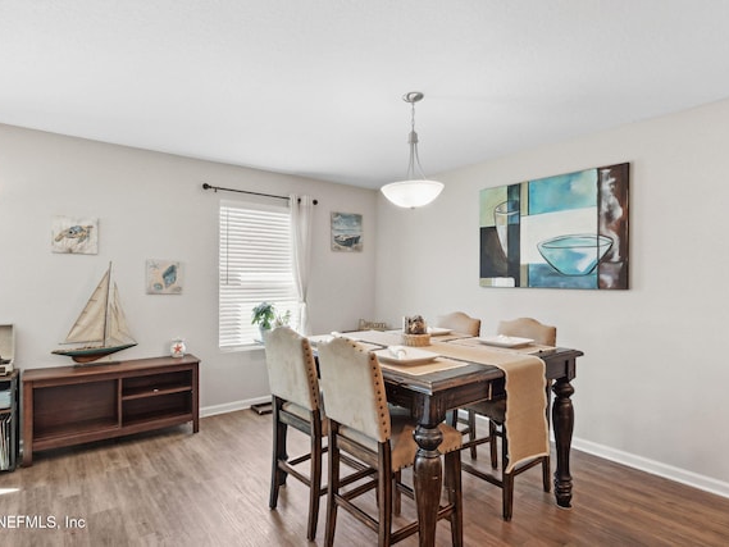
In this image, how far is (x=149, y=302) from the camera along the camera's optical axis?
3.78 meters

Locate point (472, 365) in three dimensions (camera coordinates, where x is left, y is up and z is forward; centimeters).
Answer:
(-54, -46, 216)

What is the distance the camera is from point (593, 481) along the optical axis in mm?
2889

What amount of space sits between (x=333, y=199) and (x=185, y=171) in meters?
1.68

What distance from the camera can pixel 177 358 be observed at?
3752 mm

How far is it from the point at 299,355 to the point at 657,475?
266 centimetres

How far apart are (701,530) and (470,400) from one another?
5.07 feet

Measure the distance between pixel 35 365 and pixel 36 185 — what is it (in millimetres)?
1413

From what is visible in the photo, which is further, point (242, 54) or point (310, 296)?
point (310, 296)

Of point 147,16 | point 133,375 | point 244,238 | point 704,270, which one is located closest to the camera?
point 147,16

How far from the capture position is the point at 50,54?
215 cm

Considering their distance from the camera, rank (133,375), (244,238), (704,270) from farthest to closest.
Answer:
1. (244,238)
2. (133,375)
3. (704,270)

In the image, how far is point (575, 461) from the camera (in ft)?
10.5

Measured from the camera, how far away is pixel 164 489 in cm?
266

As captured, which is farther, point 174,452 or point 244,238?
point 244,238

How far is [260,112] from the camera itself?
2927 mm

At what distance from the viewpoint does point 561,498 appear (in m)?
2.54

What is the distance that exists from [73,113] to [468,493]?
3.68m

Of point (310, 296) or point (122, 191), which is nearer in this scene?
point (122, 191)

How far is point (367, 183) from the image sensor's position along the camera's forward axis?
505 centimetres

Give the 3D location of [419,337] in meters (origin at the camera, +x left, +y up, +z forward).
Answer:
(-0.34, -0.40, 2.64)

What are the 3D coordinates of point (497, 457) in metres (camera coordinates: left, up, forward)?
(-0.99, -1.38, 3.20)

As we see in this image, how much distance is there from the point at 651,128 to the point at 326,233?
3.15 m
